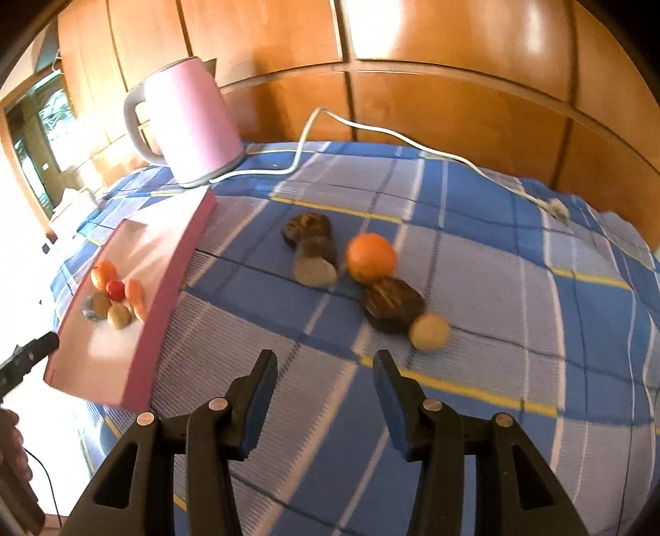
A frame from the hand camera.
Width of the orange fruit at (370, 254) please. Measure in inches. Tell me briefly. The orange fruit at (370, 254) measures 1.5 in across.
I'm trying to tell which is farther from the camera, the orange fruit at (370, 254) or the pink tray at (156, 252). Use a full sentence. Of the orange fruit at (370, 254) and the pink tray at (156, 252), the one sitting further away is the pink tray.
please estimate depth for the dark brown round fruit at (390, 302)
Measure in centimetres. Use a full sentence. The z-distance from the camera to the dark brown round fruit at (390, 302) is 16.9 cm.
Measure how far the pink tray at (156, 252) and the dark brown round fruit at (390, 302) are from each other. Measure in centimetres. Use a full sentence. The pink tray at (156, 252) and the dark brown round fruit at (390, 302) sit about 28.7 cm from each other.
